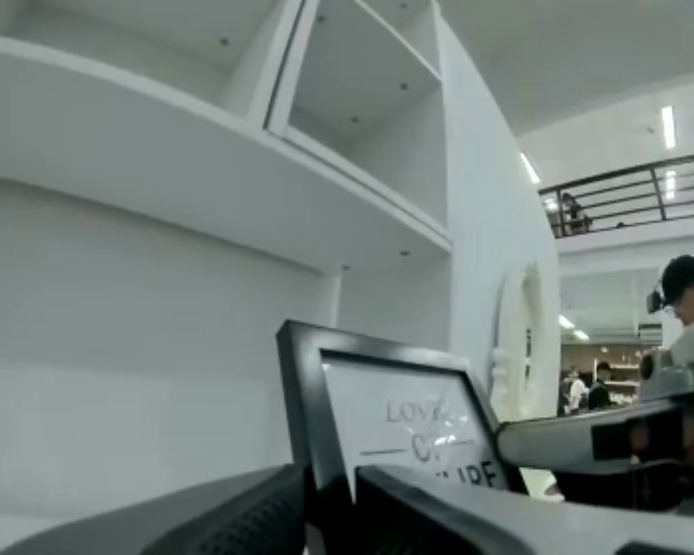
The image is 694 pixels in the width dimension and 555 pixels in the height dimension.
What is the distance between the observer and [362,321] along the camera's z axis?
1.673 ft

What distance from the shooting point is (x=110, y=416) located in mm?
310

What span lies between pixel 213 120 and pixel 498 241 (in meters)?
1.153

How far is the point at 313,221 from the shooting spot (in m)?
0.392

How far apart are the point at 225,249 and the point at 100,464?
372 millimetres

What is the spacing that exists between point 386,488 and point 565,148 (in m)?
5.611

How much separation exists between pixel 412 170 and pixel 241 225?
11.31 inches

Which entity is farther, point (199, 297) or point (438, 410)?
point (199, 297)

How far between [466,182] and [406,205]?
2.536 feet

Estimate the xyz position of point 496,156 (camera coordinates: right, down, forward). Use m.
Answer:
(0.680, -0.570, 1.301)

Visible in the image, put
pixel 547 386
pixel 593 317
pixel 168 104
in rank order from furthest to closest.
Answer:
pixel 593 317 → pixel 547 386 → pixel 168 104

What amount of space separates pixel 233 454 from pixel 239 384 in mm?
116

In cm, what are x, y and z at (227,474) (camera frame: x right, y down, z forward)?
(-19.1, 31.2, 39.4)

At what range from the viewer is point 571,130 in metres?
3.815

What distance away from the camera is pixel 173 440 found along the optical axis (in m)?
0.358

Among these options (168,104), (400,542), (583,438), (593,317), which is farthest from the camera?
(593,317)

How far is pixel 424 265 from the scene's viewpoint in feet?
1.447

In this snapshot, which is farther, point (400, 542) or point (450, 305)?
point (450, 305)

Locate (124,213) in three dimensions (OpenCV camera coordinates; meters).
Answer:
(-0.313, -0.101, 0.369)

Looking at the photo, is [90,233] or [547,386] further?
[547,386]

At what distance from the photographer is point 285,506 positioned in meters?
0.078

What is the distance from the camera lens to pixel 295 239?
1.487 ft

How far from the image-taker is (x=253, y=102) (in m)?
0.248
